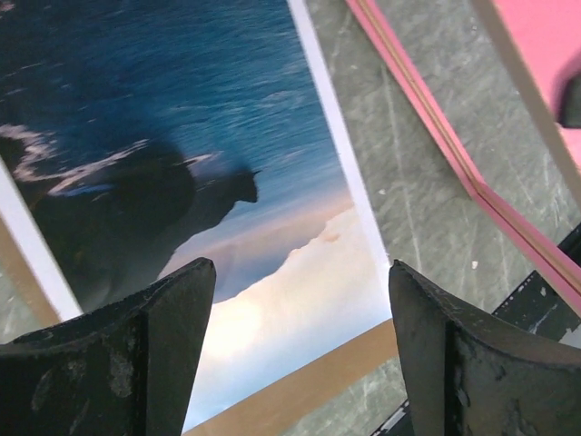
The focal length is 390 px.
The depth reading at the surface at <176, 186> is 13.7 inches.
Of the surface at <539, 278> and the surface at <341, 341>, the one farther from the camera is the surface at <539, 278>.
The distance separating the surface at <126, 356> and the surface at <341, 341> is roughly 14.2 inches.
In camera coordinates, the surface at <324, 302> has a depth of 15.9 inches.
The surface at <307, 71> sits 14.8 inches from the camera.
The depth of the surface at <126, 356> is 3.3 inches.
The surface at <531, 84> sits 3.9 inches from the camera.
